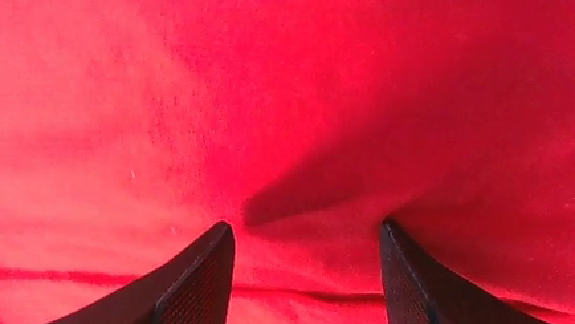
<question>Say whether the red cloth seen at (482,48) is less than 0.2 m from the pincer tips.</question>
<answer>Yes.</answer>
